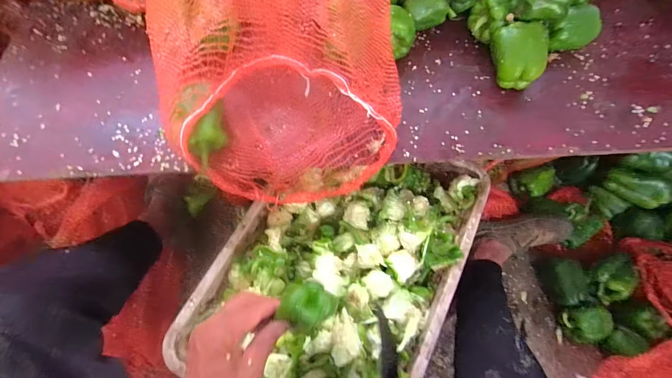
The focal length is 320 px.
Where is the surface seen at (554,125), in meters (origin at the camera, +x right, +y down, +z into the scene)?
(0.371, -0.108, 0.550)

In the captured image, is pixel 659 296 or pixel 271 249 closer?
pixel 271 249

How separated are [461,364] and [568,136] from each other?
41.6 centimetres

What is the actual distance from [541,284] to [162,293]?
89.7 cm

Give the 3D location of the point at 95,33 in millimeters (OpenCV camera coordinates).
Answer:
(-465, -300, 627)

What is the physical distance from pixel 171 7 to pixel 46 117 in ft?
0.933

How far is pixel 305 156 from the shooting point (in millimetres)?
509

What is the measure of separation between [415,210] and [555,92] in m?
0.325

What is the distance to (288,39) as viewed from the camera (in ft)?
1.776

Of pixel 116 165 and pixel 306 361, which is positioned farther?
pixel 116 165

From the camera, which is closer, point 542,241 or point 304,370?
point 304,370

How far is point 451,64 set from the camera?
1.956ft

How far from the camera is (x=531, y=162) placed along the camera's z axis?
2.708ft

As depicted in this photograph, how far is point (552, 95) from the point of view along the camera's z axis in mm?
574

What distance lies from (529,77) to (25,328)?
2.525 feet

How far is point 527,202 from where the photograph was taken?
0.822 meters

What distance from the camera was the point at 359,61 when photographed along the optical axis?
53.6cm

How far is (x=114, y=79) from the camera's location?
0.582 m

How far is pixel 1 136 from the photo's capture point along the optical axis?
1.761 feet

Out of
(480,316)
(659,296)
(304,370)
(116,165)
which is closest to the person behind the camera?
(304,370)

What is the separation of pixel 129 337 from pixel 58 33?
62.7 cm

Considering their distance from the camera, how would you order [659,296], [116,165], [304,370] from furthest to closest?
[659,296]
[116,165]
[304,370]

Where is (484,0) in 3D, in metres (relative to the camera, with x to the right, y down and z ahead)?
(0.263, -0.334, 0.574)
